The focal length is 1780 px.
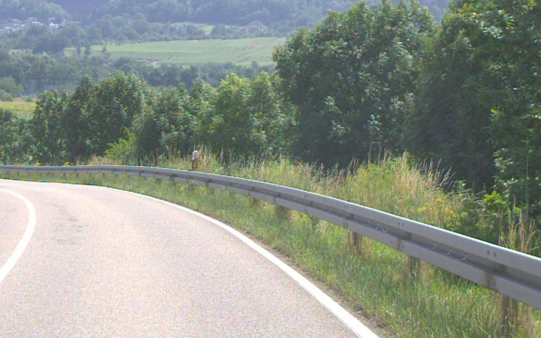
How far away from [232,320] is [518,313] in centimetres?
309

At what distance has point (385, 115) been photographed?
46726mm

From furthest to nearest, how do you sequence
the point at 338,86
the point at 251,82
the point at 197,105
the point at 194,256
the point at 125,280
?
the point at 197,105 → the point at 251,82 → the point at 338,86 → the point at 194,256 → the point at 125,280

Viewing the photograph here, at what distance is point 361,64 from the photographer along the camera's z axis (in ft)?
156

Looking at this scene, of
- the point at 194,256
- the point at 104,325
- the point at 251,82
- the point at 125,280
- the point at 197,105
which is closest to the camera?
the point at 104,325

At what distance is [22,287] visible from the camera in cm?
1793

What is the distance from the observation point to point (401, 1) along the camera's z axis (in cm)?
4919

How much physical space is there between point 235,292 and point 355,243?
11.0 ft

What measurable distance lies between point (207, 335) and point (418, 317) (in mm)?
1576

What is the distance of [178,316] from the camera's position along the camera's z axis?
14.9m

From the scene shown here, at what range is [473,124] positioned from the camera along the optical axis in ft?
108

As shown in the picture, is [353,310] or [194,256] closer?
[353,310]

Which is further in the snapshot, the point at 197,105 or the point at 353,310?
the point at 197,105

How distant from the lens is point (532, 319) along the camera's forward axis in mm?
12076

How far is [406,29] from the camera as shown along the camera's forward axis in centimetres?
4829

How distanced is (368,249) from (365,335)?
265 inches

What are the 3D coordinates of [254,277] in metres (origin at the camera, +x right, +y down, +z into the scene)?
(-0.17, 1.14, 18.76)

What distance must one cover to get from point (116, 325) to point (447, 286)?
10.2ft

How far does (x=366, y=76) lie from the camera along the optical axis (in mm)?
47705

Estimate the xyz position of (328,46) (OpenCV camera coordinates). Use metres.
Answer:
(1.58, -3.31, 48.70)

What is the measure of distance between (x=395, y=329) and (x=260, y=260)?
25.6ft

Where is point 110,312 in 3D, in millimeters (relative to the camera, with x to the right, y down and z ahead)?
(-1371, 1224, 15236)

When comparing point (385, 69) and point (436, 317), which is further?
point (385, 69)
